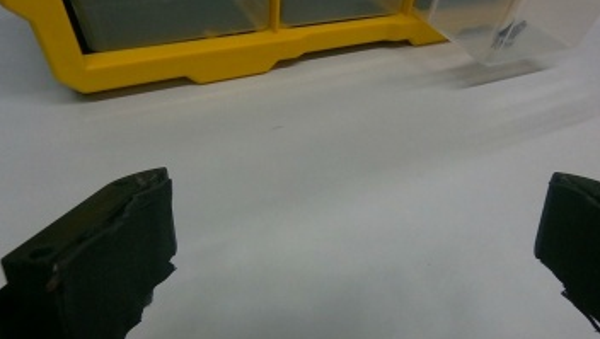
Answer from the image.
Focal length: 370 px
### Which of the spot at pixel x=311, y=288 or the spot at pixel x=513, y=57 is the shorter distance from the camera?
the spot at pixel x=311, y=288

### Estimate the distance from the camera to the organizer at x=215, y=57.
24.3 cm

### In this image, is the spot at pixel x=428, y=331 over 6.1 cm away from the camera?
yes

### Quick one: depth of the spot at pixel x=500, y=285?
16.1 cm

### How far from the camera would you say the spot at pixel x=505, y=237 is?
18.0 cm

